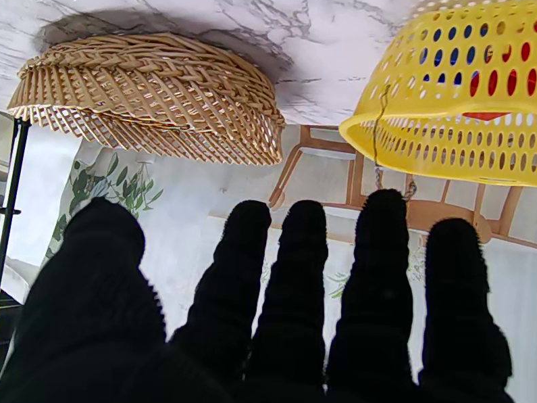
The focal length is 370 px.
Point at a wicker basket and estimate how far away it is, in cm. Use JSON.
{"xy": [157, 94], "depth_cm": 26.4}
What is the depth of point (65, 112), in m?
0.459
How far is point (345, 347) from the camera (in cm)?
9.9
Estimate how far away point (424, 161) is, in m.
0.299
